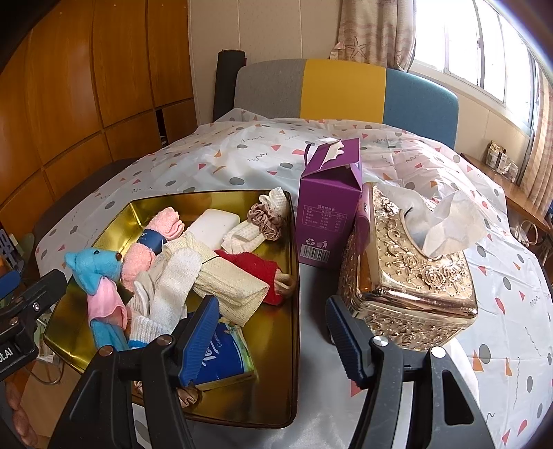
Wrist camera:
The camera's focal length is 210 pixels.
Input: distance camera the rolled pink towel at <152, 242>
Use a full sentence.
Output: The scene depth at the rolled pink towel at <152, 242> is 24.3 centimeters.
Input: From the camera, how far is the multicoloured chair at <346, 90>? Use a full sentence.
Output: The scene depth at the multicoloured chair at <346, 90> is 72.2 centimeters.
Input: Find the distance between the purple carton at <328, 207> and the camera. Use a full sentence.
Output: The range from the camera to the purple carton at <328, 207> is 20.1 centimeters.
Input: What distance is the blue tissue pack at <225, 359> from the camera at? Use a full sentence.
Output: The picture puts the blue tissue pack at <225, 359> at a depth of 14.9 centimeters.
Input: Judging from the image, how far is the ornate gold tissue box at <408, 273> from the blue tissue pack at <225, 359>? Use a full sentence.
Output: A string stretched from the ornate gold tissue box at <408, 273> to the blue tissue pack at <225, 359> would measure 15.4 centimeters.
